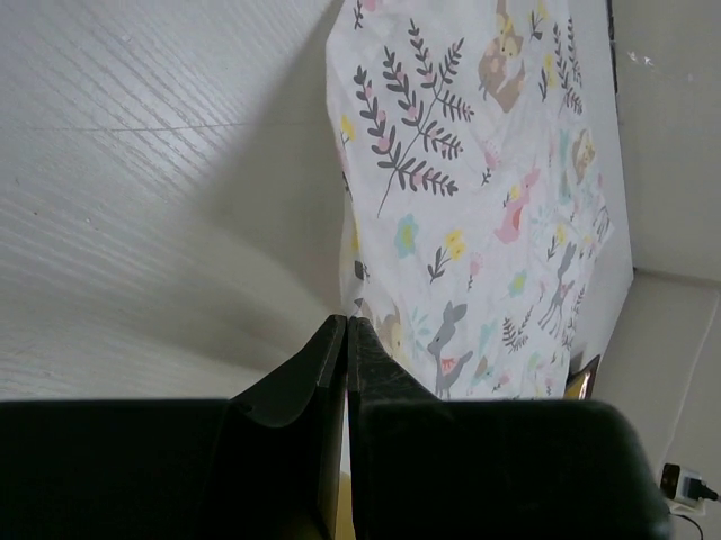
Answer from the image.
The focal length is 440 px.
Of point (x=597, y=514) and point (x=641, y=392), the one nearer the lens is point (x=597, y=514).
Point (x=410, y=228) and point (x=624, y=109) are 0.485 meters apart.
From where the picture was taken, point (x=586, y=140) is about 0.461 meters away.
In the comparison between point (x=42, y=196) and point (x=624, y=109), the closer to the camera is point (x=42, y=196).
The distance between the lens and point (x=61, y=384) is 0.144 meters.
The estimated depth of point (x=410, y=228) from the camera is 0.264 meters.
